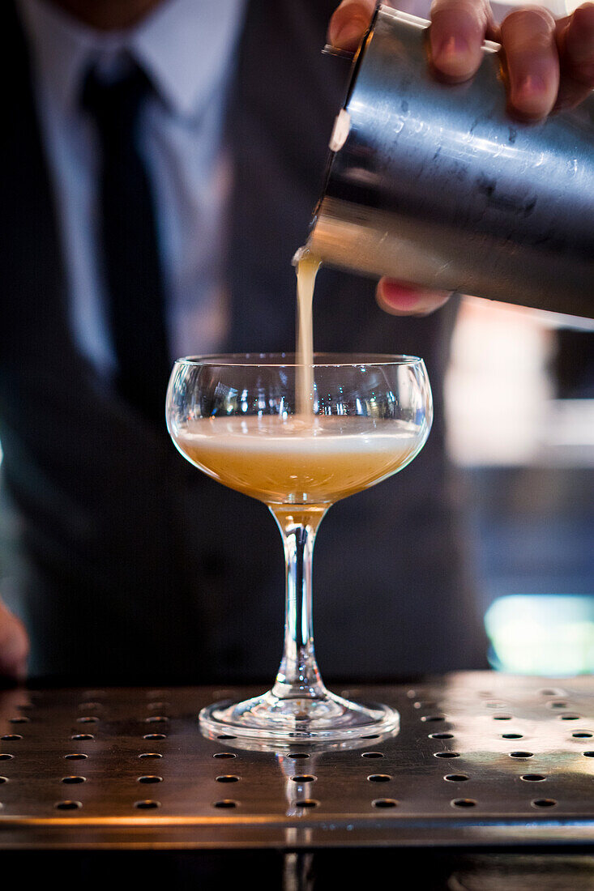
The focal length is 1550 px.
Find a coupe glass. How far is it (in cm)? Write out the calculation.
Location: (298, 492)
Opposite edges: (292, 356), (298, 741)
Span in pixels = sqrt((298 - 292)**2 + (741 - 356)**2) = 385 px
Actual span ~ 14.4 cm
Distance = focal length * actual span / span in pixels = 1550 * 14.4 / 385 = 58.0 cm
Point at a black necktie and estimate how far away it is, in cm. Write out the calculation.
Location: (130, 244)
Opposite edges: (114, 83), (147, 415)
Span in pixels = sqrt((147 - 114)**2 + (415 - 83)**2) = 334 px
Actual span ~ 19.4 cm
Distance = focal length * actual span / span in pixels = 1550 * 19.4 / 334 = 90.0 cm
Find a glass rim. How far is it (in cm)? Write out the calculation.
Location: (288, 356)
Opposite edges: (176, 360), (422, 360)
Span in pixels = 422 - 176 = 246 px
Actual span ~ 9.7 cm
Distance = focal length * actual span / span in pixels = 1550 * 9.7 / 246 = 61.1 cm
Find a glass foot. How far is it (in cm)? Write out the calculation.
Location: (297, 719)
Opposite edges: (198, 718), (399, 719)
Span in pixels = sqrt((399 - 198)**2 + (719 - 718)**2) = 201 px
Actual span ~ 7.3 cm
Distance = focal length * actual span / span in pixels = 1550 * 7.3 / 201 = 56.3 cm
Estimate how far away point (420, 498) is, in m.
0.947
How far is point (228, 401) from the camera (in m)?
0.578
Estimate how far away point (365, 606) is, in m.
0.943
